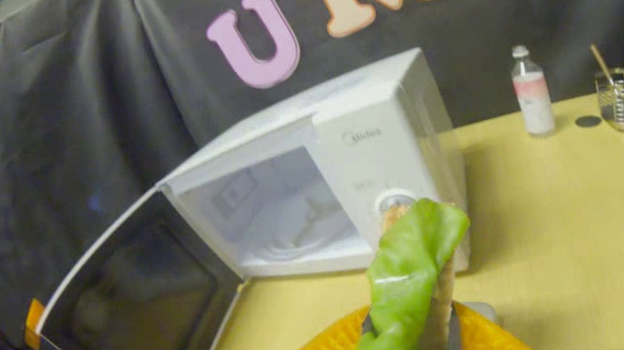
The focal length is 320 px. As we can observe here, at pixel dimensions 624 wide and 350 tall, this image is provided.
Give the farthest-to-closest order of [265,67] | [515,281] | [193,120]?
1. [193,120]
2. [265,67]
3. [515,281]

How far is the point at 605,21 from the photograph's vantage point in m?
0.348

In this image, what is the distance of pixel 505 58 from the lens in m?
0.525

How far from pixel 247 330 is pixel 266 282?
107 mm

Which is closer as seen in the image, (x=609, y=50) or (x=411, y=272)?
(x=411, y=272)

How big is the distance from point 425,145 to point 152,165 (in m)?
0.950

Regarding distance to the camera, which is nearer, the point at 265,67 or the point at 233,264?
the point at 233,264

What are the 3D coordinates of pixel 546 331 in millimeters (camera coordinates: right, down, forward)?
(195, 165, 182)

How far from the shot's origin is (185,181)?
43.3 centimetres

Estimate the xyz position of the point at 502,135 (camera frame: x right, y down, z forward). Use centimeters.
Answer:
(38.5, -9.6, 54.1)

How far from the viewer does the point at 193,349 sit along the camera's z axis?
35.9cm

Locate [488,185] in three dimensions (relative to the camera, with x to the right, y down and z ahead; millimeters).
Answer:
(275, 19, 428)

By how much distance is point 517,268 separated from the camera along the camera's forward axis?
0.265 meters

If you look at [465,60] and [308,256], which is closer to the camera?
[308,256]

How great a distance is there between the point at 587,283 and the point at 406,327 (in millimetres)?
254

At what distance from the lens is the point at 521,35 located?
0.476 metres

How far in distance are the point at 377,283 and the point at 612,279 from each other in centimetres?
26.9

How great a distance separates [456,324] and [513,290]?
0.714 ft

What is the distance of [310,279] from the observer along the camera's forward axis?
445 millimetres

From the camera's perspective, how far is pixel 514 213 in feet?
1.121

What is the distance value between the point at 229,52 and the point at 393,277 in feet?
2.851

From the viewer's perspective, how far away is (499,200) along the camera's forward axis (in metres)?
0.381

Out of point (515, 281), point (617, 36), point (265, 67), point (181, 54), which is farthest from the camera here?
point (181, 54)
